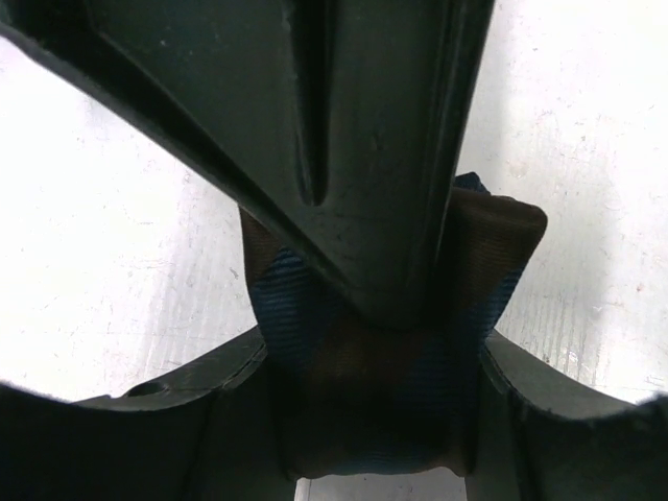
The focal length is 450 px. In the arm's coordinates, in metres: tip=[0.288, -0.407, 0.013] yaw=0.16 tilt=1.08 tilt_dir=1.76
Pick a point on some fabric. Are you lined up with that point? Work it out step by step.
Fabric: at (373, 385)
Where the gripper would land if it went straight down: (383, 307)
Offset right in the image ≈ 0.003 m
Offset up in the image ≈ -0.021 m
Image right, in the arm's axes = (cos(yaw), sin(yaw)) = (cos(0.16), sin(0.16)) = (0.987, 0.159)
Image up, in the arm's axes = (-sin(yaw), cos(yaw)) = (-0.159, 0.987)
Move = offset right × image right + offset up × image up = 0.003 × (0.987, 0.159) + (-0.021) × (-0.159, 0.987) = (0.006, -0.020) m
Goal = tip + move = (0.288, -0.407) + (0.006, -0.020) = (0.294, -0.427) m
Distance to move = √(0.006² + (-0.020)²) = 0.021 m
Lined up (within 0.02 m)? 0.021 ≥ 0.02, so no
